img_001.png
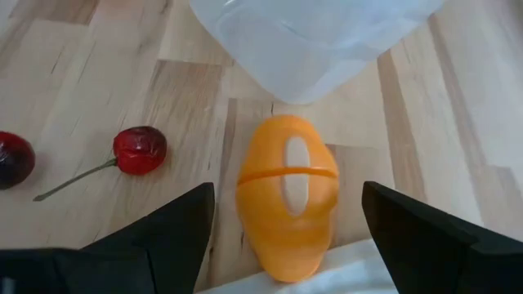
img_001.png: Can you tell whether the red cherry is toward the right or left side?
left
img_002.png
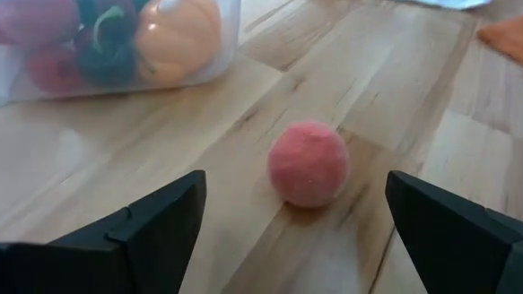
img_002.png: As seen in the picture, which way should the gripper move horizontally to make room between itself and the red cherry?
right
